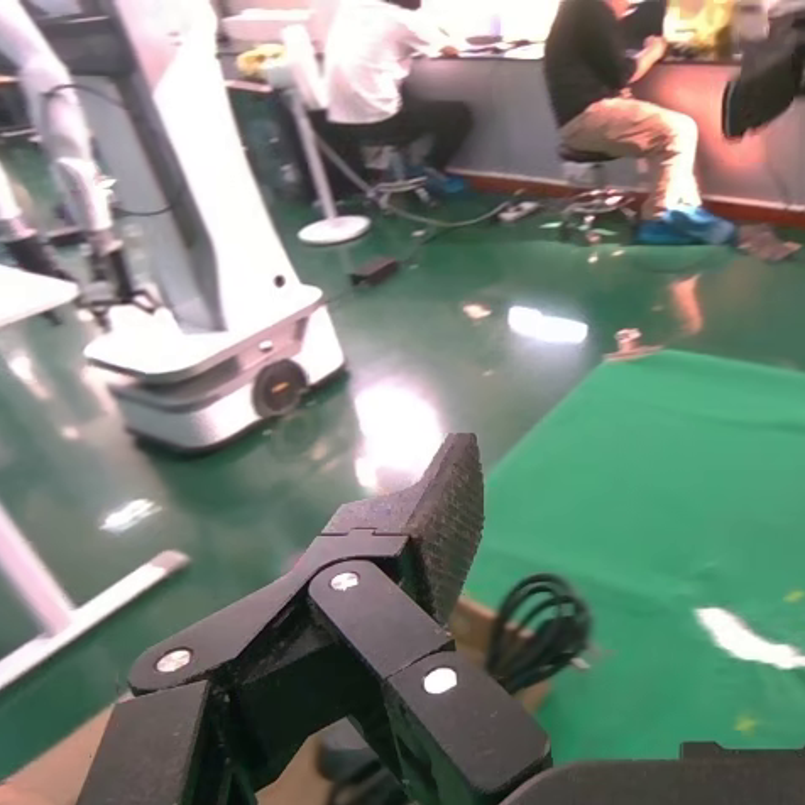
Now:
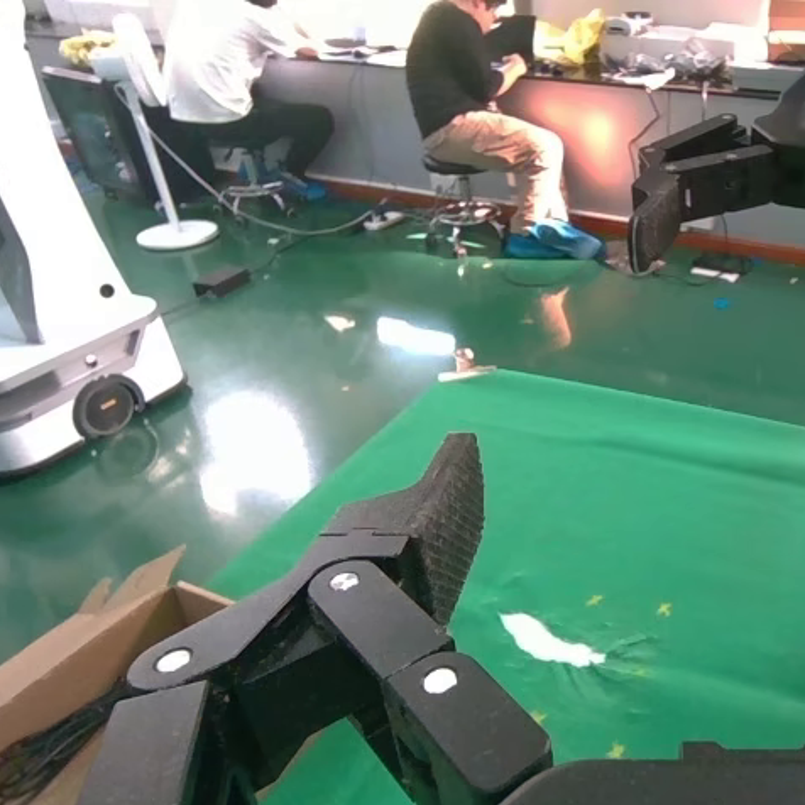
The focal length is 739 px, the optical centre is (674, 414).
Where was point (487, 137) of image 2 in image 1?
[621, 124]
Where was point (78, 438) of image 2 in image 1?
[255, 418]
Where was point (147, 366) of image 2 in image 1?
[312, 351]
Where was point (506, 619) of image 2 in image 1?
[700, 614]
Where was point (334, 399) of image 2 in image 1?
[475, 384]
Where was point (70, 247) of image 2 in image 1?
[250, 242]
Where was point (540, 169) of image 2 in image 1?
[672, 154]
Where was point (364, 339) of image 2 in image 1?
[497, 327]
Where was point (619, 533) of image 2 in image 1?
out of view
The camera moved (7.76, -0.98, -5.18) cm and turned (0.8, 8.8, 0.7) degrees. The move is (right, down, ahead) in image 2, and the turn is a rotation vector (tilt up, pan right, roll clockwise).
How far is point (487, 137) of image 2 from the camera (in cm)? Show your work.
In image 1: (621, 124)
Lens distortion: small
Corrected for the turn = (621, 124) rotated by (-0.8, -8.8, -0.7) degrees = (502, 131)
Shift in x = 502 - 487 = 15 px
Pixels from centre = 502 - 674 = -172 px
Depth = (focal length * move right - pixels from centre * move ahead) / shift = (739 * 7.76 - (-172) * (-5.18)) / 15 = (5734.64 - 890.96) / 15 = 4843.68 / 15 = 322.9 cm
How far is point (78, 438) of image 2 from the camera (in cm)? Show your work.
In image 1: (255, 418)
Lens distortion: too large to triangulate
Estimated depth ~ 208.8 cm
